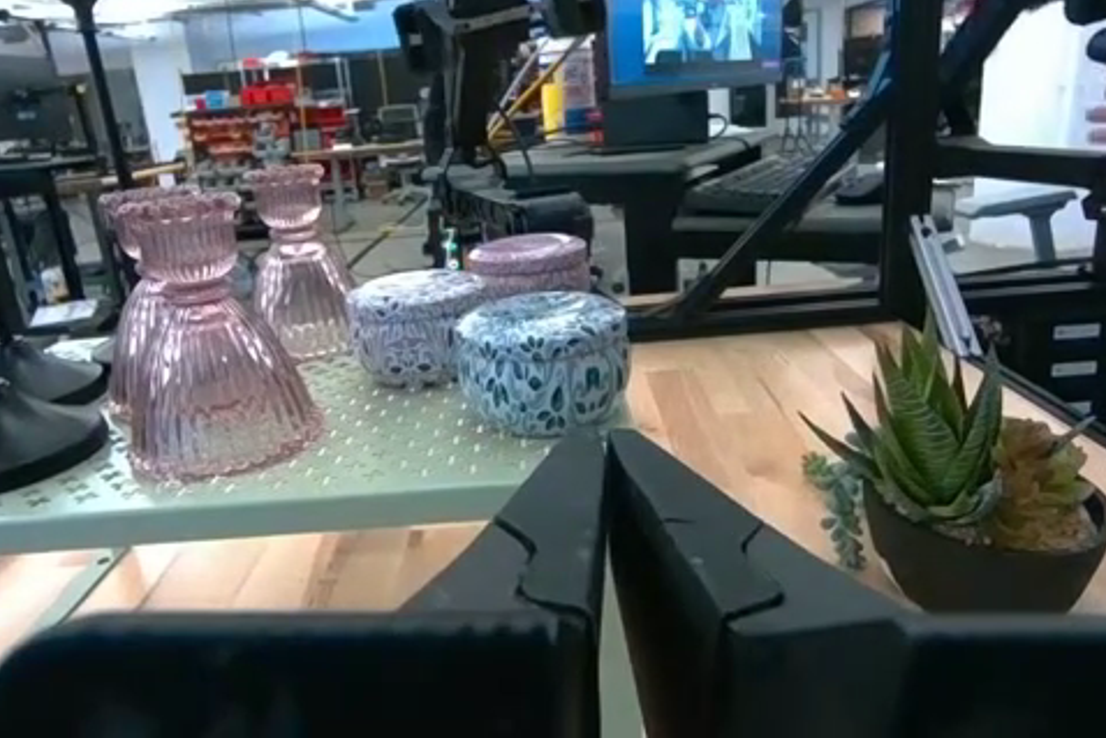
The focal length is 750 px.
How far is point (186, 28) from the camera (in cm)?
371.5
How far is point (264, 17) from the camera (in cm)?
369.6
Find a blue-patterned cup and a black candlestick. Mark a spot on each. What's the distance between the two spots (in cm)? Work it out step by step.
Blue-patterned cup: pixel (542, 341), depth ≈ 25.2 cm
Black candlestick: pixel (12, 438), depth ≈ 28.1 cm
Difference across the image ≈ 20.3 cm
Depth difference = 28.1 − 25.2 = 2.9 cm
Total distance = √(difference across the image² + depth difference²) = √(20.3² + 2.9²) = 20.5 cm
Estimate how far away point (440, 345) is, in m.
0.303
